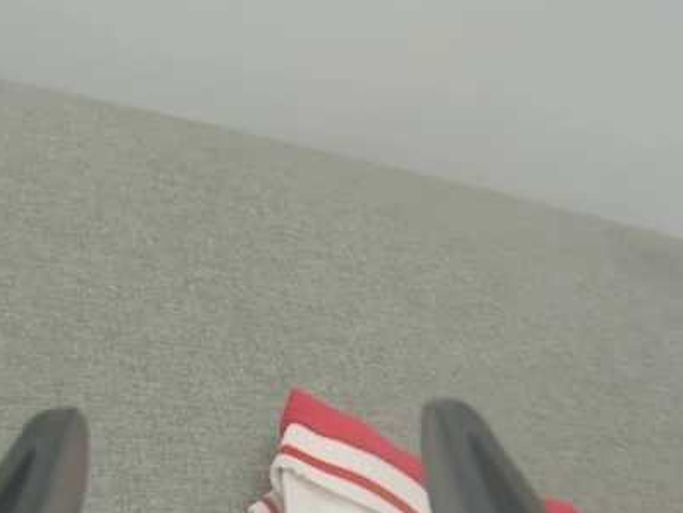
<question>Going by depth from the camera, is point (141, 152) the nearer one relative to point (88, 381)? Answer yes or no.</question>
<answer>no</answer>
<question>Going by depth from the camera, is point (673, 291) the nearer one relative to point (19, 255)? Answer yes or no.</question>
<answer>no</answer>
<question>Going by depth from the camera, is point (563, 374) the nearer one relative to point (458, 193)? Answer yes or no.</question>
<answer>yes</answer>
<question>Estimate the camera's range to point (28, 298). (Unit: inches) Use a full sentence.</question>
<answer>In camera coordinates, point (28, 298) has a depth of 10.8 inches.</answer>
